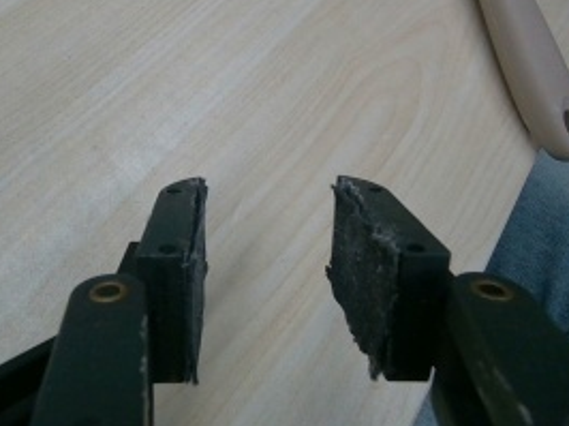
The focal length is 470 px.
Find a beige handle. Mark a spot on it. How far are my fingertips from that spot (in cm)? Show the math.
Where the fingertips would meet: at (272, 213), depth ≈ 11.4 cm
Beige handle: at (537, 75), depth ≈ 19.5 cm
Forward = object depth - fingertip depth = 19.5 - 11.4 = 8.1 cm
Right of the fingertips ≈ 12.0 cm
Down from the fingertips ≈ -5.3 cm
Straight-line distance = √(forward² + right² + down²) = √(8.1² + 12.0² + (-5.3)²) = 15.4 cm
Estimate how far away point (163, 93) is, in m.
0.166
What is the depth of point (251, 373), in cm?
13.3
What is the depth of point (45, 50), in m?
0.163
